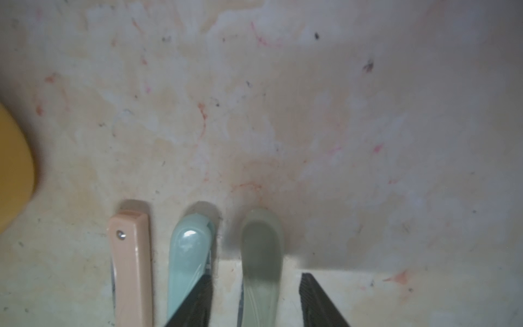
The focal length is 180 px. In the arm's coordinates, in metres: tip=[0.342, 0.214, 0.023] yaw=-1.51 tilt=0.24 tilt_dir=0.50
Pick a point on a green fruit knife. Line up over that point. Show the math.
Green fruit knife: at (261, 255)
Where the gripper would land: (259, 275)
Offset right in the image ≈ 0.001 m
Offset up in the image ≈ 0.010 m
Image right, in the arm's axes = (cos(yaw), sin(yaw)) = (cos(-1.51), sin(-1.51)) = (0.061, -0.998)
Image up, in the arm's axes = (-sin(yaw), cos(yaw)) = (0.998, 0.061)
Move = offset right * image right + offset up * image up = 0.001 * (0.061, -0.998) + 0.010 * (0.998, 0.061) = (0.010, 0.000) m
Target = tip + move = (0.342, 0.214) + (0.010, 0.000) = (0.352, 0.214) m
Length of the move = sqrt(0.010^2 + 0.000^2) = 0.010 m
Already lined up (within 0.02 m)? 0.010 < 0.02, so yes
